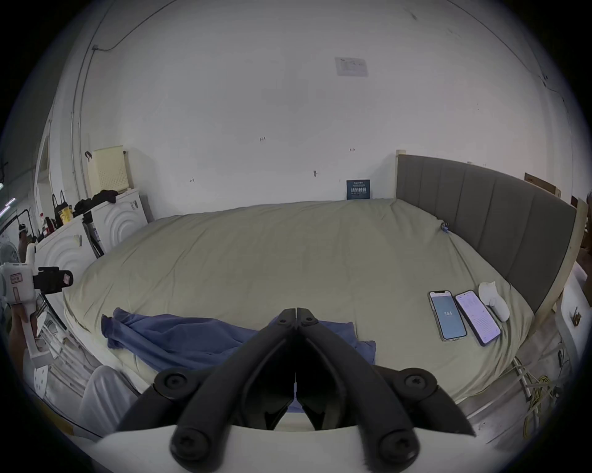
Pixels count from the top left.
The spot at (172, 210) further away than the spot at (417, 264)?
1. Yes 2. No
1
I want to know how far the spot at (437, 182) is from the spot at (410, 141).
1. 62.1 cm 2. 98.9 cm
1
What's the length of the vector from the spot at (154, 174) to the spot at (417, 264)?
1. 876.7 cm 2. 321.3 cm 3. 530.7 cm 4. 194.5 cm
4
What's the camera depth reading for the spot at (313, 227)?
1. 27.5 cm 2. 124.9 cm 3. 45.5 cm 4. 75.4 cm
4
For my depth test, please say which of the spot at (437, 182) and the spot at (154, 174) is the farther object.
1. the spot at (154, 174) 2. the spot at (437, 182)
1
Estimate, in the real 3D scene, the distance from the spot at (172, 210) to the spot at (199, 254).
1. 110.1 cm 2. 236.2 cm
1
Can you tell if the spot at (410, 141) is more than 200 cm away from the camera?
1. Yes 2. No
2
Looking at this photo, what's the depth of the spot at (199, 254)?
1. 62.6 cm 2. 100.3 cm 3. 160.6 cm
1
